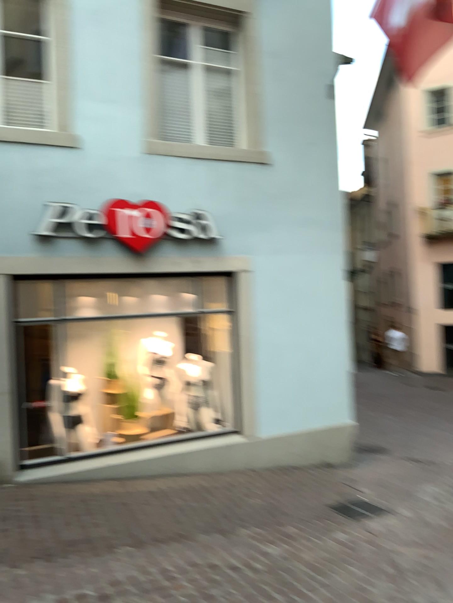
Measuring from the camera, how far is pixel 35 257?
15.1ft

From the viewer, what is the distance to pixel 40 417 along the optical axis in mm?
4688

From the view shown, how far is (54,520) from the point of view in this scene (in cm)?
375

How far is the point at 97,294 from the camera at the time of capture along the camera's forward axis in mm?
4961

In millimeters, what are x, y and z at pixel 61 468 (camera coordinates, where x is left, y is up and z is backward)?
(1542, -1636, -4730)

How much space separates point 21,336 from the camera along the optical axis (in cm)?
457

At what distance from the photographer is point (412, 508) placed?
4.68 metres

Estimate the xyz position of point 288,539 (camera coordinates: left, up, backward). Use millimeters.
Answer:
(-469, -1841, -3785)

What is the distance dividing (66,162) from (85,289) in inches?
48.2

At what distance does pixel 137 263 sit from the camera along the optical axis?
4902 mm

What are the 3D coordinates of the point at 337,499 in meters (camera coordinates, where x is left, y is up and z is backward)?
(-1.07, -1.96, -4.82)

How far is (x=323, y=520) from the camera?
424 centimetres

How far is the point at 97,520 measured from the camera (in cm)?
382

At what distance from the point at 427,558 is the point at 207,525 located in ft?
5.33
